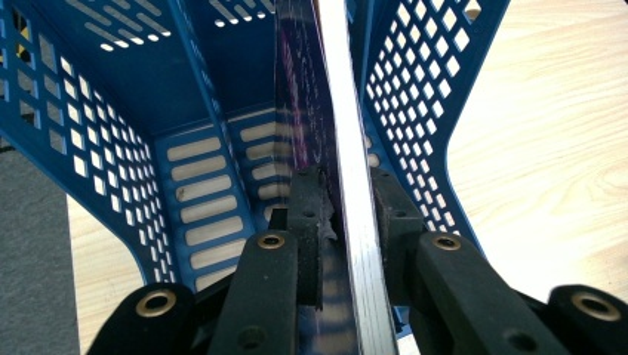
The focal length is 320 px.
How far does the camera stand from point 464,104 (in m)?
0.229

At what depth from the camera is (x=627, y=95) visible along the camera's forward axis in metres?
0.432

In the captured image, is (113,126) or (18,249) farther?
(18,249)

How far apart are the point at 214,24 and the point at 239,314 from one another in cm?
24.6

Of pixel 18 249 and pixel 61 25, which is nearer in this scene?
pixel 61 25

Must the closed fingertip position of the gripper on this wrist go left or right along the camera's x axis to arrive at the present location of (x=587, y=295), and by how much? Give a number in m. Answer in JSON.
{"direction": "right", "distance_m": 0.041}

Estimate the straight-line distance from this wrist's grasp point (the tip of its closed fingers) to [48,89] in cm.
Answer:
18.1

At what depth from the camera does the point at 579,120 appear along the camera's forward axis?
0.413 m

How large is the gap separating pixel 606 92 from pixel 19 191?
1.359m

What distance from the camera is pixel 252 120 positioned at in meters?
0.372

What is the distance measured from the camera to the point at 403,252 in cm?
8.1

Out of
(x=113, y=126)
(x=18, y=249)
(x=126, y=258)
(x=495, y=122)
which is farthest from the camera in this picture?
(x=18, y=249)

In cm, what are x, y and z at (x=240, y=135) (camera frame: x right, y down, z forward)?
(-8.1, -4.7, 36.5)

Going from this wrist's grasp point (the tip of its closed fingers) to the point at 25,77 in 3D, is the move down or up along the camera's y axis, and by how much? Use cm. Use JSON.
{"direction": "up", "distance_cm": 5.9}

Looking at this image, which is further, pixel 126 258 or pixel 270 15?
pixel 126 258

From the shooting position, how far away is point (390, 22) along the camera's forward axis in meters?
0.285

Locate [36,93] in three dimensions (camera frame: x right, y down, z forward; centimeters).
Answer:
(-14.2, -4.3, 16.4)

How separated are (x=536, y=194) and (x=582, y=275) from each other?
0.096m

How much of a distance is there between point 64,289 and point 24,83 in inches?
36.76

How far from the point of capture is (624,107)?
1.396 feet

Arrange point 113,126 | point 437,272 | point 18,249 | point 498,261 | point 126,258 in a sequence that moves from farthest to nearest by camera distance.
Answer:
point 18,249 → point 498,261 → point 126,258 → point 113,126 → point 437,272

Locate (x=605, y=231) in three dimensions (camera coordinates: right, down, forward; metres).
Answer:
(0.335, 0.063, 0.364)

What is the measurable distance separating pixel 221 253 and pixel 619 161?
49.0 centimetres

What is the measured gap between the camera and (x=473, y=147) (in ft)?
1.272

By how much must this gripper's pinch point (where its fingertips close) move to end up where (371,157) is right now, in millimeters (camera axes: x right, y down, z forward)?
(57, -29, 257)

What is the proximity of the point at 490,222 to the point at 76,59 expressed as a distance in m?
0.409

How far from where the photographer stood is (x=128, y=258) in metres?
0.317
